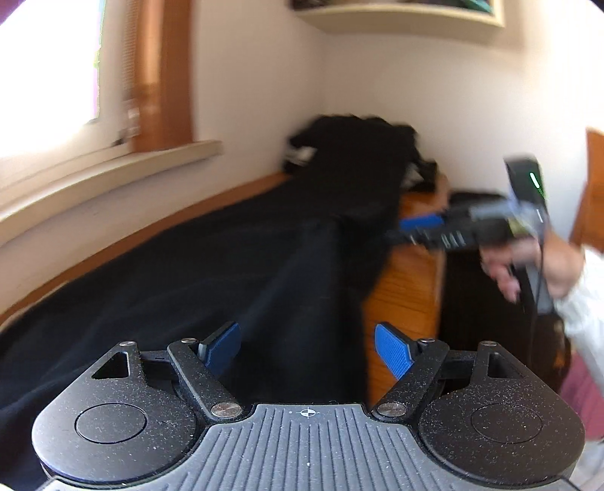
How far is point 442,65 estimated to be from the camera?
63.1 centimetres

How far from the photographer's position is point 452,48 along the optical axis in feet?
1.92

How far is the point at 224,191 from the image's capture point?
517 mm

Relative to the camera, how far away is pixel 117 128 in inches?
14.16

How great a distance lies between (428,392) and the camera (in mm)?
67

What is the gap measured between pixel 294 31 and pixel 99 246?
0.65 metres

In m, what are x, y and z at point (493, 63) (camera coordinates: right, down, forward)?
(0.547, -0.580, 0.547)

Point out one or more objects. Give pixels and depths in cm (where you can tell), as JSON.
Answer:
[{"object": "white sleeve", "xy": [581, 309]}, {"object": "pale sill", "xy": [113, 170], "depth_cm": 27.6}, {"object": "bright window", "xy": [45, 64]}, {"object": "white wall", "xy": [433, 94], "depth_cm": 69.2}, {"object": "big black cloth", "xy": [170, 286]}, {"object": "pale shelf", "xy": [399, 16]}]

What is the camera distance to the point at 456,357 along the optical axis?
0.274ft

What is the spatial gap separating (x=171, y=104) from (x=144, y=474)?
1.524 feet

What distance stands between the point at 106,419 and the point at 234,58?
0.58 meters

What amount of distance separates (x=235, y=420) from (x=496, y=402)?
6.5 cm

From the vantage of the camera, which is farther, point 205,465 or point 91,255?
point 91,255

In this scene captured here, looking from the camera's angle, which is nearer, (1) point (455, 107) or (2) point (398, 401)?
(2) point (398, 401)

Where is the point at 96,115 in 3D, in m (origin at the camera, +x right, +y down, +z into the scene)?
(-0.355, -0.240, 0.324)

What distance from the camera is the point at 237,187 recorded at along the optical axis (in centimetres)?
54.3

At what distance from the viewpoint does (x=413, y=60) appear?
0.66 meters
